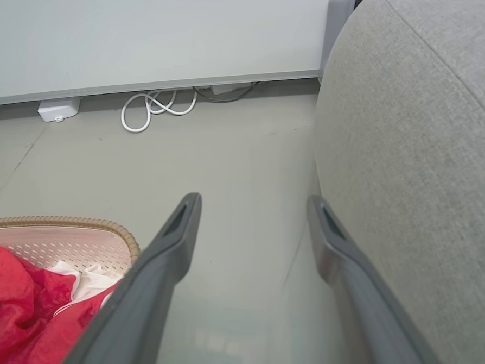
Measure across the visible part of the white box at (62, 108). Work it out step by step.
Physical size ≈ 10.0 cm
Opposite edges: (38, 112), (78, 107)
Size in pixels = √((78 - 38)² + (112 - 107)²) = 40 px
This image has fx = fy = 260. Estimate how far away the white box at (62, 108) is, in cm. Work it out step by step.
Depth = focal length × physical size / size in pixels = 260 × 10.0 / 40 = 65.0 cm
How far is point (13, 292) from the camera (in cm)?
30.6
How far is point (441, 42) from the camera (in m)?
0.176
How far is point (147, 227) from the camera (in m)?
0.489
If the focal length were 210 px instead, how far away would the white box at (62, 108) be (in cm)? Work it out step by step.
Depth = focal length × physical size / size in pixels = 210 × 10.0 / 40 = 52.5 cm
